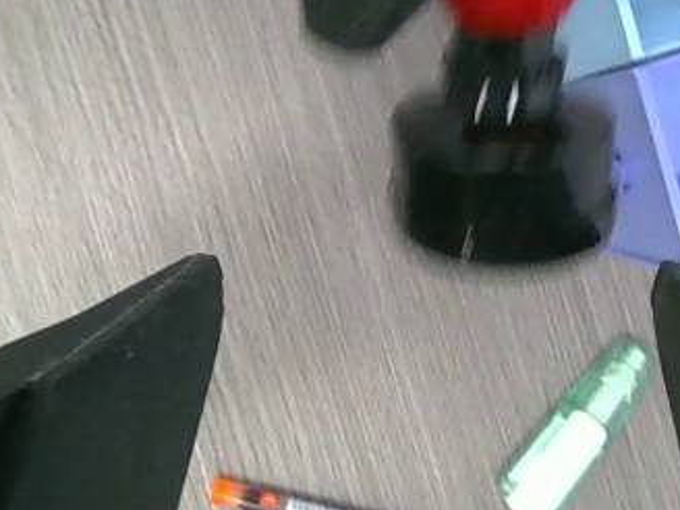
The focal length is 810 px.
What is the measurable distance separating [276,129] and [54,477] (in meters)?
0.236

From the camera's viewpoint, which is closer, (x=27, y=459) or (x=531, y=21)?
(x=27, y=459)

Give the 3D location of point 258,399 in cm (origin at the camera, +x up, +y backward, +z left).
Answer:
(-5.5, -32.8, 3.1)

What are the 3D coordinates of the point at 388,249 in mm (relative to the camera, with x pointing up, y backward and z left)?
(2, -328, -20)

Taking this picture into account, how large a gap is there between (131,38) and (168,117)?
3.3cm

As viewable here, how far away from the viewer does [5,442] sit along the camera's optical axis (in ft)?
0.280

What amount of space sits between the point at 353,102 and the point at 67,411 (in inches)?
9.47

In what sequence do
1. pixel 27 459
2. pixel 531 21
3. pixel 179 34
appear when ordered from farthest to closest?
1. pixel 179 34
2. pixel 531 21
3. pixel 27 459

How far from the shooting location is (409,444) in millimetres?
335

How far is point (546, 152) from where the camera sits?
12.4 cm

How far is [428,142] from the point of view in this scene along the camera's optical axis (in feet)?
0.421

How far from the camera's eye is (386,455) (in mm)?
334

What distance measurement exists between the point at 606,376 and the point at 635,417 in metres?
0.028

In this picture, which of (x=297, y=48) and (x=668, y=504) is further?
(x=668, y=504)

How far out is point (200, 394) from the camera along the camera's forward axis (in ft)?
0.484

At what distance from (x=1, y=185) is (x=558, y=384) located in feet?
0.758

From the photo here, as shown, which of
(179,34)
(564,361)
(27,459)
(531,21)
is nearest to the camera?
(27,459)

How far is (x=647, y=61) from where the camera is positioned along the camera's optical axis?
0.858 feet

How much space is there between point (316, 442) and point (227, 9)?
6.80 inches

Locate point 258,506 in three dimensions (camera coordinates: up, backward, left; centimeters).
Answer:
(-9.5, -32.4, 3.0)

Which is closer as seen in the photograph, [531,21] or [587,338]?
[531,21]

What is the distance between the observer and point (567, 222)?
0.424ft

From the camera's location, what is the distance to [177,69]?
315mm
